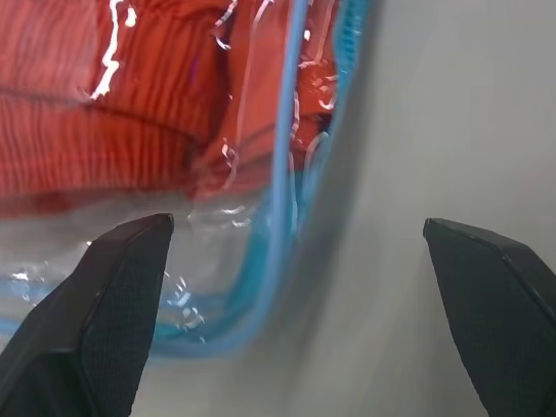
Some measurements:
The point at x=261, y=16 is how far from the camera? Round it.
0.11 m

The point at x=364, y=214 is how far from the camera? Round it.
0.13 m

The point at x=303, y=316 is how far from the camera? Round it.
0.13 m

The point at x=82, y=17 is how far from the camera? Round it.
0.11 m

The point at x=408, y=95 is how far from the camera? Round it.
0.12 m

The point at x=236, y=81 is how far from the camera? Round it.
0.11 m

